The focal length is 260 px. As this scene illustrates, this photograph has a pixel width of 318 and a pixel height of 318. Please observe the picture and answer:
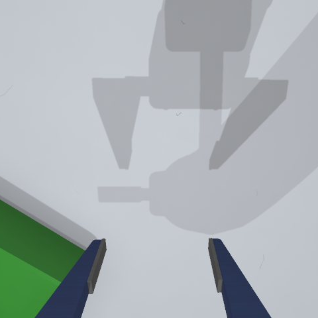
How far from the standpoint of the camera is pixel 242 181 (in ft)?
0.696

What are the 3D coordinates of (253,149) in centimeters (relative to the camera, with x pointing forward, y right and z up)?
(20.4, 7.5, 0.8)

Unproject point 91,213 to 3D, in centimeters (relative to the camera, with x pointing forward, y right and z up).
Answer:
(22.5, -5.7, -4.6)

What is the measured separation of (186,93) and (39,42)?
0.107 metres

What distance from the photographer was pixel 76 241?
233 mm

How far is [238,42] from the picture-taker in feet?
0.598

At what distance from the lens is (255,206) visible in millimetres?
218

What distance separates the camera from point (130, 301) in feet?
0.823

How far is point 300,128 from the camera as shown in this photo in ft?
0.649

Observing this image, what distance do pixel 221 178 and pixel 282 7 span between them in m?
0.129

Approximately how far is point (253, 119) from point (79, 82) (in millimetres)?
132

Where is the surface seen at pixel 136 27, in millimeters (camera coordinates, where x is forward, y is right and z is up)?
(182, -15, 90)

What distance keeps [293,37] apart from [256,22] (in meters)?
0.028

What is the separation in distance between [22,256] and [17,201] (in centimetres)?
5.0

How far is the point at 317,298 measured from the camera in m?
0.244

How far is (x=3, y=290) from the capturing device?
0.247 metres

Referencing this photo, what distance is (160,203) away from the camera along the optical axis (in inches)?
8.66
